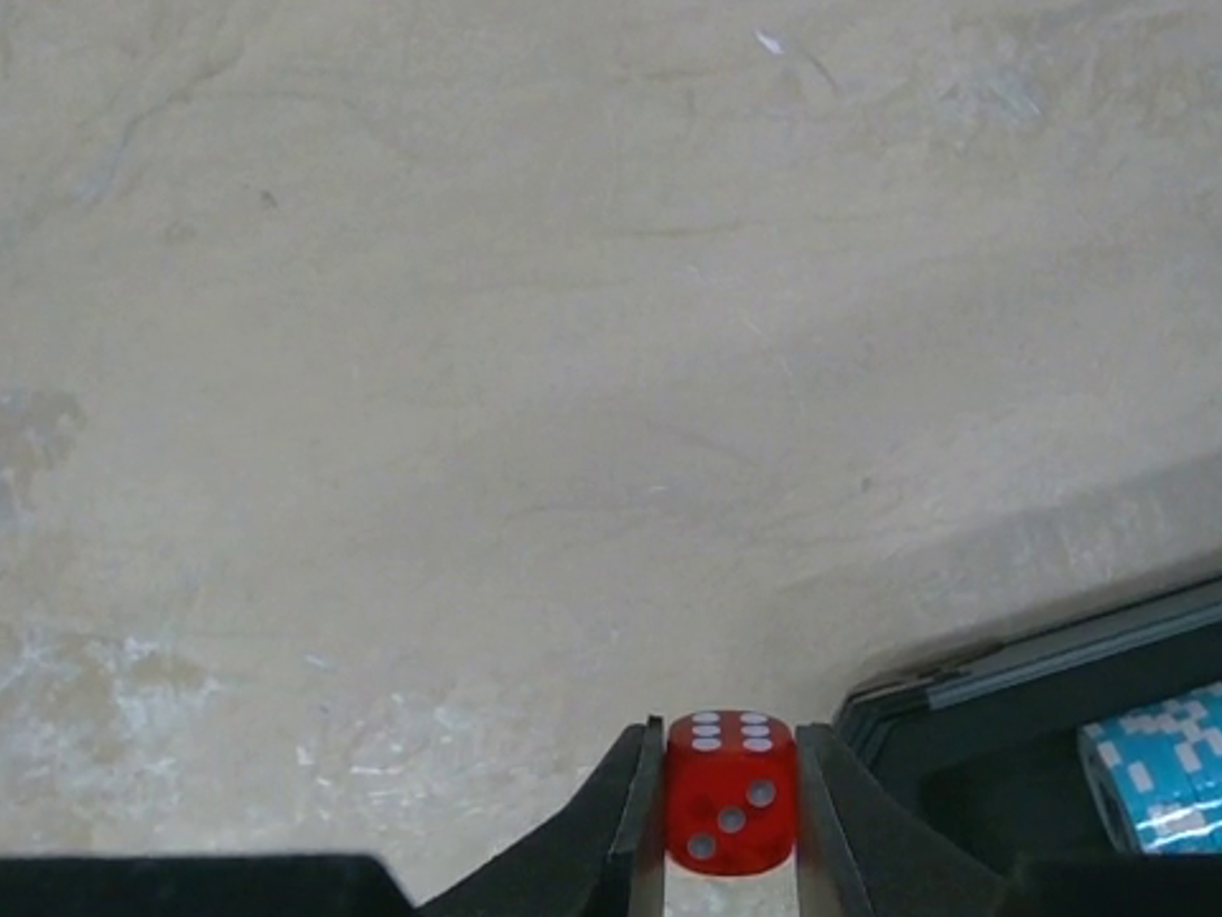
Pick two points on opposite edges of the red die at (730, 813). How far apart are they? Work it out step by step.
True size ≈ 1.9 cm
Edge pixels: (730, 711), (730, 874)
Size in the image = 874 − 711 = 163 px
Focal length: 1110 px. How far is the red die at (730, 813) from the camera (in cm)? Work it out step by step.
Distance = focal length × true size ÷ size in the image = 1110 × 1.9 ÷ 163 = 12.9 cm
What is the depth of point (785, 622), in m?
0.29
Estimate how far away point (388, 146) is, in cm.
30.7
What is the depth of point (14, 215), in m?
0.31
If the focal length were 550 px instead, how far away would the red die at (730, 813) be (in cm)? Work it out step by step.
Distance = focal length × true size ÷ size in the image = 550 × 1.9 ÷ 163 = 6.4 cm
